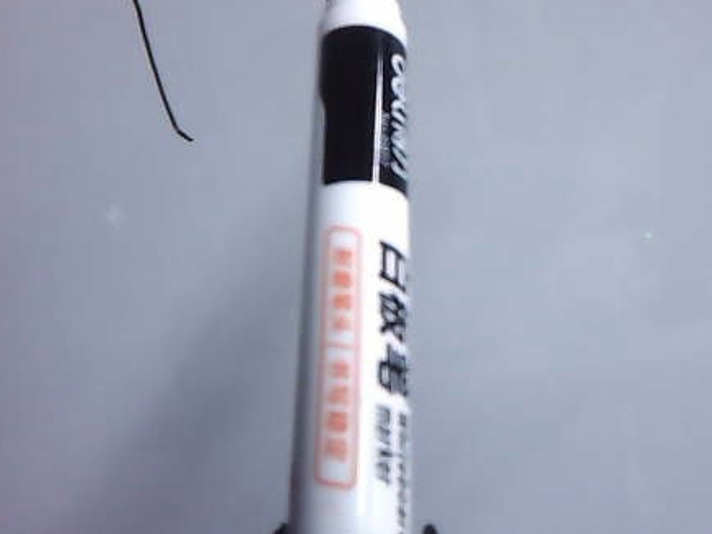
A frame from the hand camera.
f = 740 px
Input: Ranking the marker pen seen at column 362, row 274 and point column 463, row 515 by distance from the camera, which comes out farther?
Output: Point column 463, row 515.
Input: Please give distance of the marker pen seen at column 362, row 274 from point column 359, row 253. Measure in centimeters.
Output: 0.3 cm.
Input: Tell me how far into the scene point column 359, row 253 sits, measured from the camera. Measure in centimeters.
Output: 9.6 cm.
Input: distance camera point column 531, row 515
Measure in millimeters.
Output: 338 mm.
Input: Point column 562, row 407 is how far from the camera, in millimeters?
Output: 333 mm.
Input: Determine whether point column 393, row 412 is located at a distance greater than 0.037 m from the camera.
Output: Yes.
